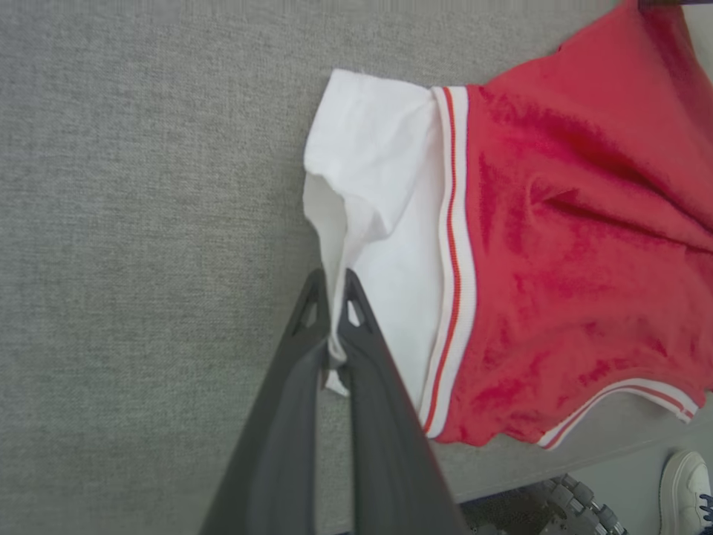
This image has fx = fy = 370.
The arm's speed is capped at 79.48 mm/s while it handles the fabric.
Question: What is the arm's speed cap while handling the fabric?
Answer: The arm's speed is capped at 79.48 mm/s.

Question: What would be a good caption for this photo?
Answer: A gripper holds the white edge of a piece of fabric on a grey surface.

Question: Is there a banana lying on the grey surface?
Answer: No, there is no banana on the grey surface.

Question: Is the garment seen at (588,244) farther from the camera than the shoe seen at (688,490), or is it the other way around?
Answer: The shoe.

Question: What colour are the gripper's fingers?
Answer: The gripper's fingers are dark grey.

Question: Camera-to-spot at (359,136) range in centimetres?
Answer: Around 15.5cm.

